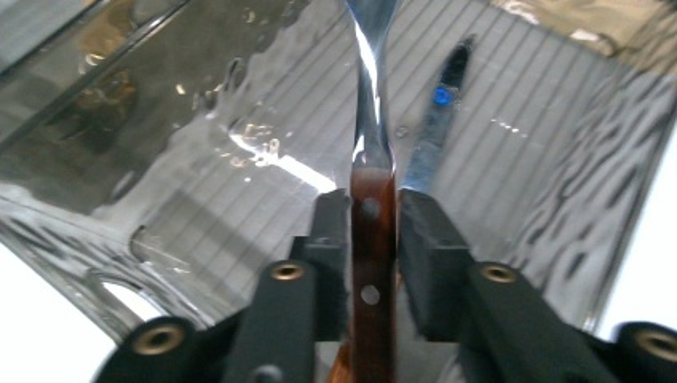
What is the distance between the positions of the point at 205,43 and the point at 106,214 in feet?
0.27

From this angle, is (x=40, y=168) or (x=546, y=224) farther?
(x=546, y=224)

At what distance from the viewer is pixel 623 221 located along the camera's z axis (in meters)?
0.10

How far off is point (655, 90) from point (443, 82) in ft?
0.30

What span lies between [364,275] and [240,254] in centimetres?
8.9

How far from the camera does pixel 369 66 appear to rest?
0.08 metres

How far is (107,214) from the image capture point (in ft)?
0.48

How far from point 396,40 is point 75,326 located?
21.6 centimetres

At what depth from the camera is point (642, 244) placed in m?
0.09

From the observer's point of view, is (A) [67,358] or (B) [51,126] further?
(A) [67,358]

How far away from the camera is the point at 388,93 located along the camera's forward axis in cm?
19.0

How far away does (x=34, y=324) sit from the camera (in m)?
0.15

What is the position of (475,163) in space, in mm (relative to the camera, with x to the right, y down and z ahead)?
(70, -15, 175)

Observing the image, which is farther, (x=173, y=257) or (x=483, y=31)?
(x=483, y=31)

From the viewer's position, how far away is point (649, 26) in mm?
179

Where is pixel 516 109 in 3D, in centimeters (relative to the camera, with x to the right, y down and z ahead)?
(9.7, -4.5, 18.7)

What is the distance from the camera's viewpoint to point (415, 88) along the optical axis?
0.19 metres

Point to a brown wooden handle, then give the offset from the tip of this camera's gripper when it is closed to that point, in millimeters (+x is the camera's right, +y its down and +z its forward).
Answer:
(371, 257), offset (-1, 8, -25)
